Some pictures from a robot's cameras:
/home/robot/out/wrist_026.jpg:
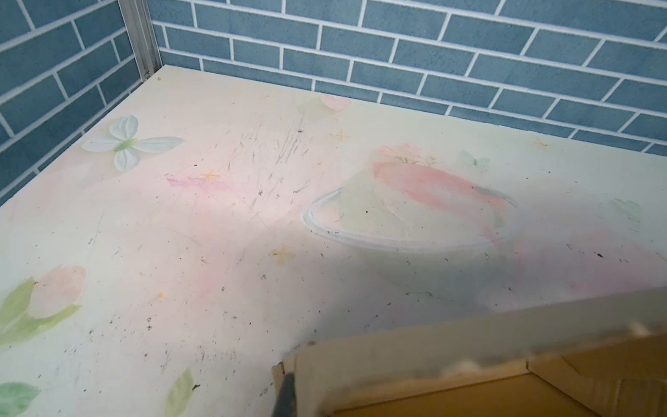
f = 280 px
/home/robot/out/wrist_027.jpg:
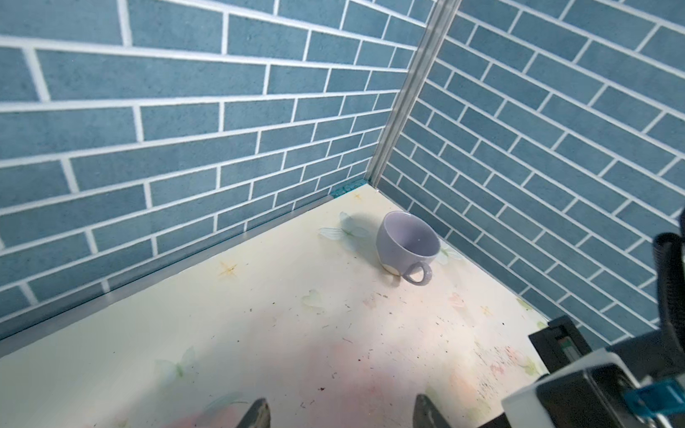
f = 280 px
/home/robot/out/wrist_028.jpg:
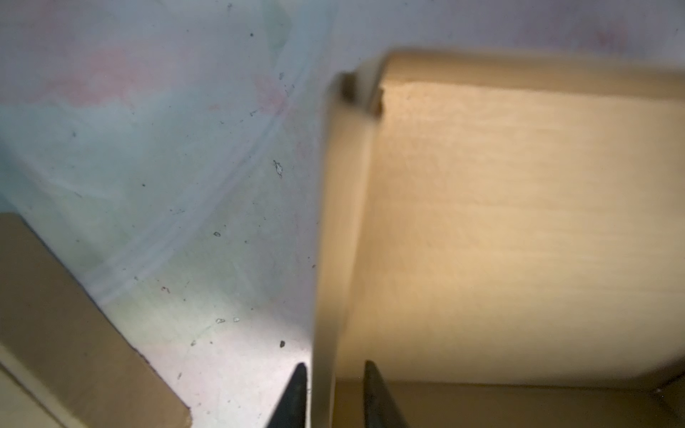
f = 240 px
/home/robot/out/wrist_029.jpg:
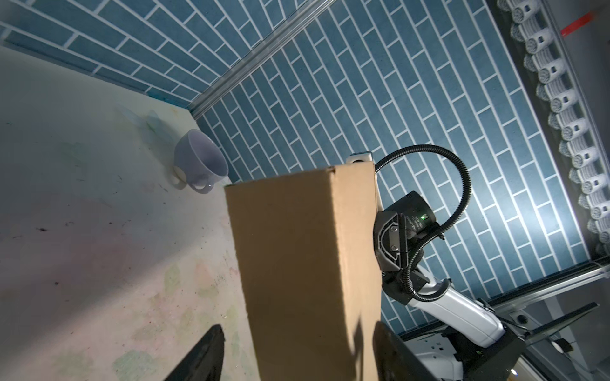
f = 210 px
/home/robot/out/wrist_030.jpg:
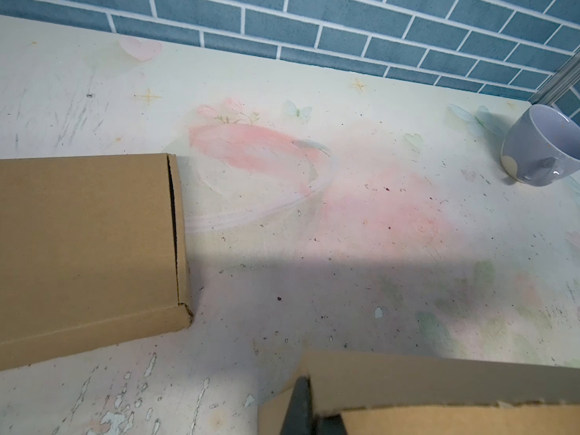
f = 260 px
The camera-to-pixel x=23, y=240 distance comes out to 20.7 cm.
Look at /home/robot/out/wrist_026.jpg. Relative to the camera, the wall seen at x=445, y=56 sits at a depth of 50.2 cm.
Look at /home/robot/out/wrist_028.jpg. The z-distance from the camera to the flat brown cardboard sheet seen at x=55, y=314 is 11.4 cm.
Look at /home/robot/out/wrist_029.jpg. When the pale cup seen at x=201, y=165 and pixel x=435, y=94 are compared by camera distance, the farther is pixel x=435, y=94.
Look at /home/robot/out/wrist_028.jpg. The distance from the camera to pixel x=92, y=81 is 11.5 cm.
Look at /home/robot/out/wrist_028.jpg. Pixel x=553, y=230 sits 11.6 cm from the camera.
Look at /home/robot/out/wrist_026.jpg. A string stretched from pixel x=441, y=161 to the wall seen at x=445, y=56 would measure 18.3 cm.
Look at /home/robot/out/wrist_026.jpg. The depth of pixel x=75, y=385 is 17.4 cm.
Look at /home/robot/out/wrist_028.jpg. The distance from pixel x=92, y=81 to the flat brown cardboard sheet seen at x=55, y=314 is 10.6 cm.
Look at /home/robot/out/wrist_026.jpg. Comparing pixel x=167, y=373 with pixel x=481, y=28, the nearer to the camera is pixel x=167, y=373.
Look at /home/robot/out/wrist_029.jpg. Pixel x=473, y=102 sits 62.0 cm from the camera.
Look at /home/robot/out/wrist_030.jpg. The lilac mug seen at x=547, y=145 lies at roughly 36.3 cm from the camera.
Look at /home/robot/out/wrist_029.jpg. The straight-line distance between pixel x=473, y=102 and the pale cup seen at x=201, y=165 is 76.1 cm.
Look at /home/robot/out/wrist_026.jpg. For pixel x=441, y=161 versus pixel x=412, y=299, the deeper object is pixel x=441, y=161.
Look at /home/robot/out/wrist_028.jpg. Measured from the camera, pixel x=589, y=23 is 12.3 cm away.
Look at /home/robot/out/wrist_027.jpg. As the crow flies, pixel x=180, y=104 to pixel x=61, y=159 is 11.5 cm.
